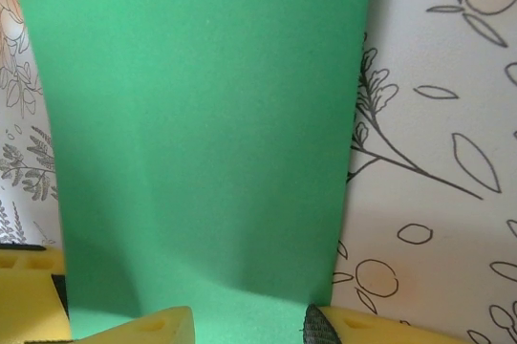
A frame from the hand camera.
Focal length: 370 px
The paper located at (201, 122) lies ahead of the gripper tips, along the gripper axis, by 1.7 cm.
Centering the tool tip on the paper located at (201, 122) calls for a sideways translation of 1.3 cm to the left.
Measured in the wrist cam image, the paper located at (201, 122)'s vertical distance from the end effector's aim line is 4.6 cm up.
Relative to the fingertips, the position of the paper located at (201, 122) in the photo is higher.
